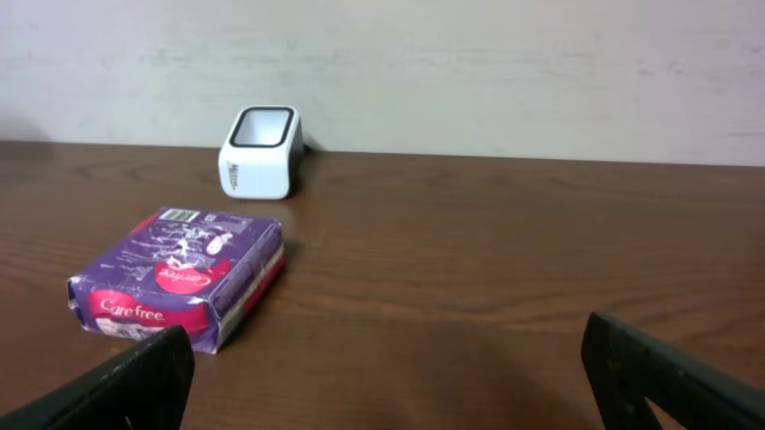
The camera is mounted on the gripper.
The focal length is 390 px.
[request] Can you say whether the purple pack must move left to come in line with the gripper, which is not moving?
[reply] No
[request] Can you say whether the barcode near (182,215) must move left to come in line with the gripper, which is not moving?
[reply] No
